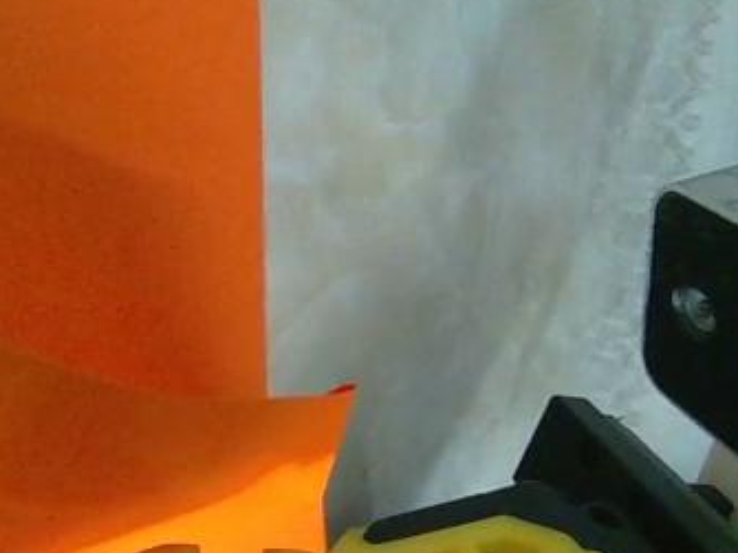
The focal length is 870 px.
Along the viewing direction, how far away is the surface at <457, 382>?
22.0cm
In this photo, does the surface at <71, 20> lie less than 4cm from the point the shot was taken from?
no
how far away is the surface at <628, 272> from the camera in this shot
38.4cm
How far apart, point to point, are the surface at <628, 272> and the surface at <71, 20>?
33.0cm
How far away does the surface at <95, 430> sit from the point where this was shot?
8.6cm
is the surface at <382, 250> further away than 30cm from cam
no
